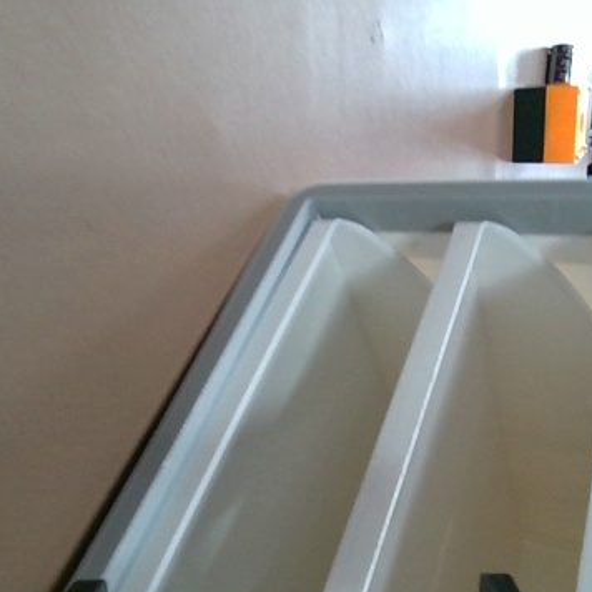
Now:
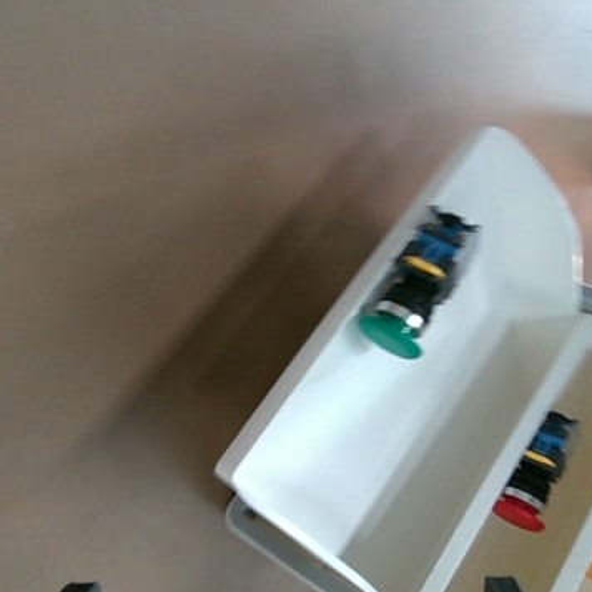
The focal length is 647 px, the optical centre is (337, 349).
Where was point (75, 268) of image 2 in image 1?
out of view
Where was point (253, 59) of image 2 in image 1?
out of view
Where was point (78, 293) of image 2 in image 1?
out of view
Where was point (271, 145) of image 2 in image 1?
out of view
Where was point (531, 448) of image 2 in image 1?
out of view
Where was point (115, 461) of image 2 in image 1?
out of view
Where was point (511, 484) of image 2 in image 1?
out of view
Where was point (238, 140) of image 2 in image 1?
out of view
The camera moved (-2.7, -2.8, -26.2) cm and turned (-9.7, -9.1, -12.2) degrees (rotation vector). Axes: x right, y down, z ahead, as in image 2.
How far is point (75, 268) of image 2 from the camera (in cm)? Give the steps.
In image 1: out of view, so can't triangulate
Estimated depth ≈ 29.5 cm
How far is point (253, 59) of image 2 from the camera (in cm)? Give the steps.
In image 1: out of view, so can't triangulate
Estimated depth ≈ 32.8 cm
